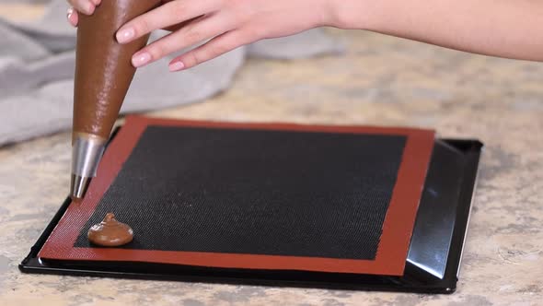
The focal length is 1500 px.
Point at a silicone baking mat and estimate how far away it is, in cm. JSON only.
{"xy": [254, 197], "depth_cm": 131.1}
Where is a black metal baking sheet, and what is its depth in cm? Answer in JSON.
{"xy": [417, 272], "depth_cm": 118.7}
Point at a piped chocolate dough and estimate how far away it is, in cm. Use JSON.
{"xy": [110, 232], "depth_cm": 121.9}
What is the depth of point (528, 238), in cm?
126.6
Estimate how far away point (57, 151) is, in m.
1.480
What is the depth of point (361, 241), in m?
1.227
